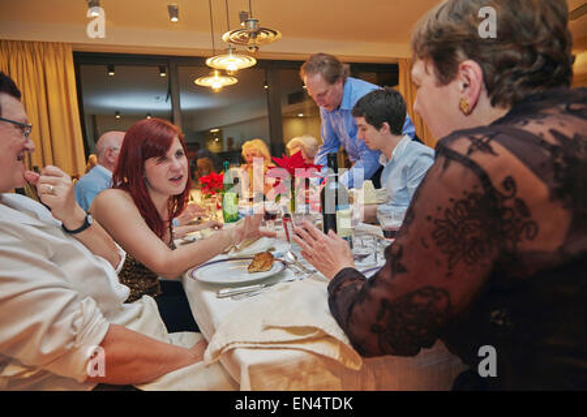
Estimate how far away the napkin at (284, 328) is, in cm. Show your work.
Edge pixels: (206, 352), (362, 361)
True span ≈ 30.3 cm
Span in pixels = sqrt((362 - 206)^2 + (361 - 352)^2) = 156 px
Focal length ≈ 380 px
Distance from the camera = focal length * true span / span in pixels = 380 * 30.3 / 156 = 73.8 cm
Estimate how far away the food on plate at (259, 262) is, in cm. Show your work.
Edge pixels: (248, 264), (273, 264)
True span ≈ 7.6 cm
Span in pixels = 273 - 248 = 25 px
Distance from the camera = focal length * true span / span in pixels = 380 * 7.6 / 25 = 115.5 cm
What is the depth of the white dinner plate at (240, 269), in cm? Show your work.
Edge pixels: (188, 274), (285, 267)
True span ≈ 30.4 cm
Span in pixels = sqrt((285 - 188)^2 + (274 - 267)^2) = 97 px
Distance from the camera = focal length * true span / span in pixels = 380 * 30.4 / 97 = 119.1 cm
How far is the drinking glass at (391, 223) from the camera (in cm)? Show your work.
Edge pixels: (391, 208), (391, 239)
True span ≈ 10.5 cm
Span in pixels = 239 - 208 = 31 px
Distance from the camera = focal length * true span / span in pixels = 380 * 10.5 / 31 = 128.7 cm
